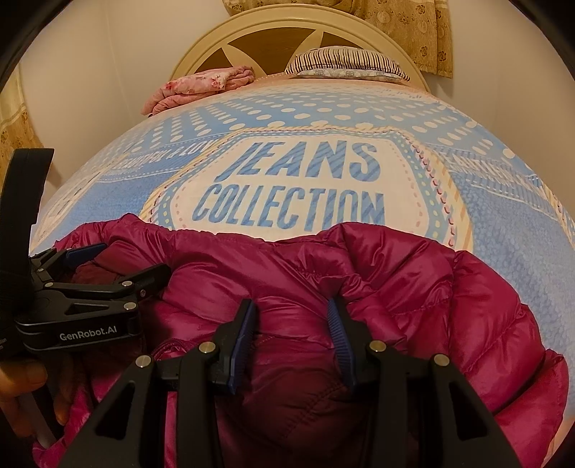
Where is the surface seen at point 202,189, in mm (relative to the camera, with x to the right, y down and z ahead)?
(-91, -61, 215)

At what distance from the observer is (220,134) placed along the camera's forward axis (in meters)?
0.333

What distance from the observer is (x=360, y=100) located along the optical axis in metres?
0.434

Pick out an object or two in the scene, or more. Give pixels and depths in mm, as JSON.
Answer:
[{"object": "pink blanket", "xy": [201, 88], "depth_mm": 756}, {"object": "pillow", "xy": [345, 63], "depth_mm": 760}]

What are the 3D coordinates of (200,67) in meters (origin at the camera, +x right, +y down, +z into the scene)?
(-0.603, -1.226, 1.040)

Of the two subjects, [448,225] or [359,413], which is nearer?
[359,413]

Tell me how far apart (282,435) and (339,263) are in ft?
0.302

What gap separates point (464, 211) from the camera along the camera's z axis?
0.495 ft

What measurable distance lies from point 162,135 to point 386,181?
51.0 cm

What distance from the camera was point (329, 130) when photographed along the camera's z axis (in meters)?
0.287

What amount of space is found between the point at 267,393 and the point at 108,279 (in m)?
0.132

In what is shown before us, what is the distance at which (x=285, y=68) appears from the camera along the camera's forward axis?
102.9 centimetres

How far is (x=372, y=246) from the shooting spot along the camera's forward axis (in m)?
0.119

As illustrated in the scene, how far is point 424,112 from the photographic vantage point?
1.237ft

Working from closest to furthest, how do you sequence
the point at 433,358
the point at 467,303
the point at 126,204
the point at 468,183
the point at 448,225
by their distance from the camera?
the point at 433,358 < the point at 467,303 < the point at 448,225 < the point at 468,183 < the point at 126,204

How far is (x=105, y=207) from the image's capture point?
234 mm

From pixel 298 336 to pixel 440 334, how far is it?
7.1cm

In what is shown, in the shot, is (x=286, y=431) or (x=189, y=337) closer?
(x=286, y=431)
